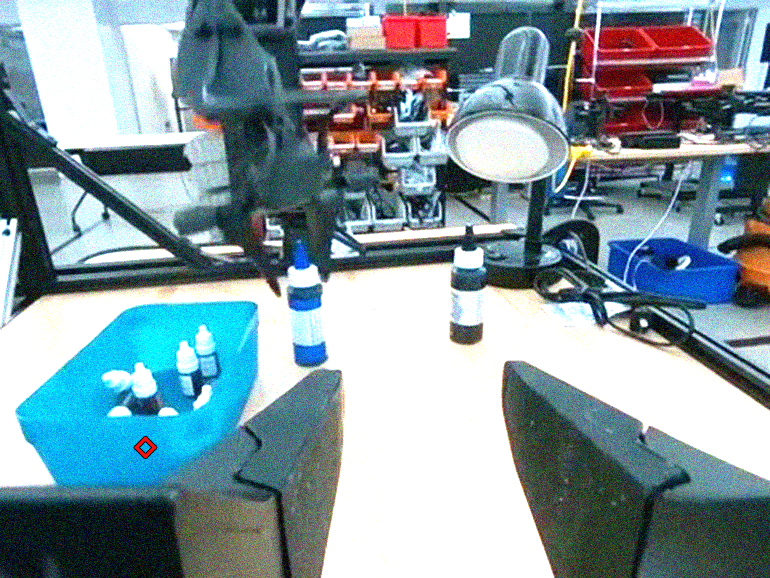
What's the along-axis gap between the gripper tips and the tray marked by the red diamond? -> About 175 mm.
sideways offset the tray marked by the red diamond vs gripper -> Left 156 mm.
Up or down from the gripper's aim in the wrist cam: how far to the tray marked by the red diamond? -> Down 151 mm.
